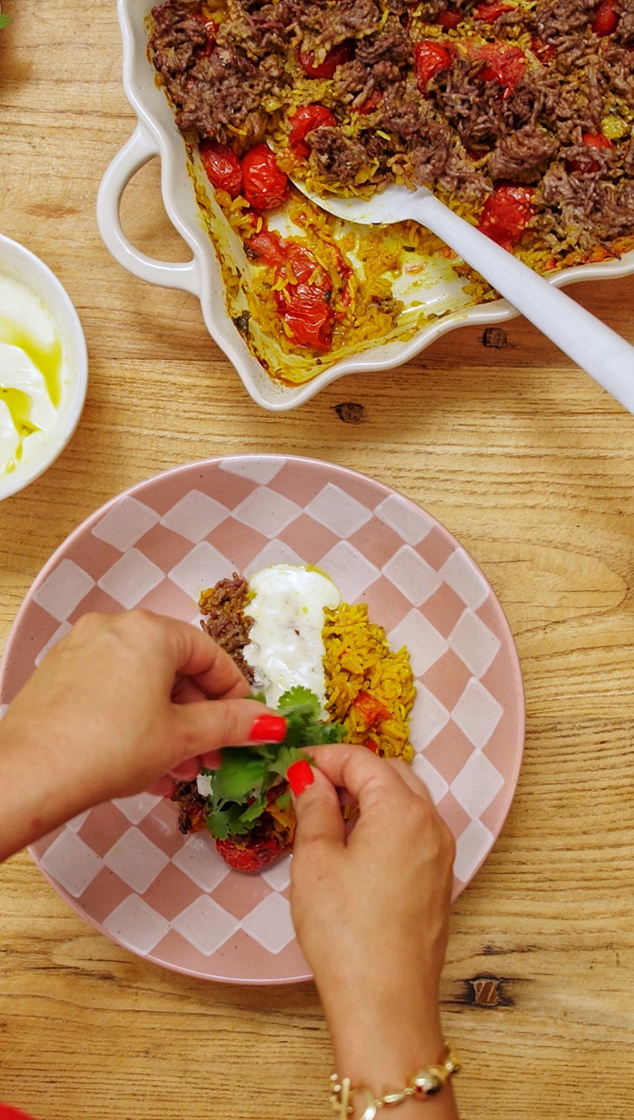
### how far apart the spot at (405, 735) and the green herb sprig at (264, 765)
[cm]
9.8 cm

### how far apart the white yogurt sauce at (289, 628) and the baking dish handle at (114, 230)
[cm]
21.5 cm

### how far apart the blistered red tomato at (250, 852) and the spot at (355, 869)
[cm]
14.4 cm

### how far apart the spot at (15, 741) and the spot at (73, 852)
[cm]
16.0 cm

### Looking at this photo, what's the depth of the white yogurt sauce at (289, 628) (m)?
0.621 m

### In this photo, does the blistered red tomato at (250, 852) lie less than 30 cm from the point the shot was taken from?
no

